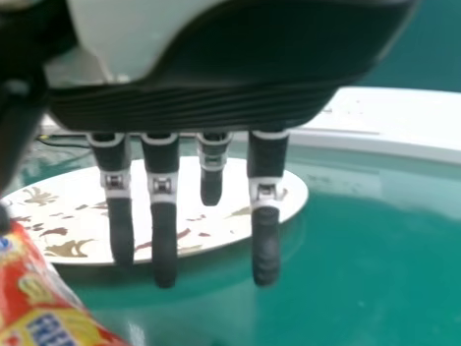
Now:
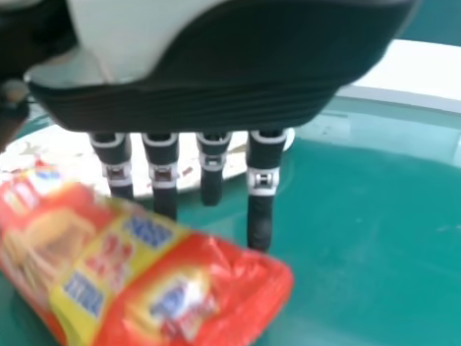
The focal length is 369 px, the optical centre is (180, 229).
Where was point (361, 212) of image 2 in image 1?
[369, 291]
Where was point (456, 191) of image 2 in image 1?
out of view
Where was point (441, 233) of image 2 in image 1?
[459, 320]
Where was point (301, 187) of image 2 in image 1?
[308, 256]
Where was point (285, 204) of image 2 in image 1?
[285, 277]
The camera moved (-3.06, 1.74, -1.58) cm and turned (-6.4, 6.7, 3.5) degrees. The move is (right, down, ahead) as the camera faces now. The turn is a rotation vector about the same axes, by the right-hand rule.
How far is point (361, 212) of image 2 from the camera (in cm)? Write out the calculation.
In image 1: (369, 291)
Lens distortion: too large to triangulate
Depth ≈ 21.5 cm
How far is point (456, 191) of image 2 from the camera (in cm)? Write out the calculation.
In image 1: out of view, so can't triangulate
Depth ≈ 22.9 cm
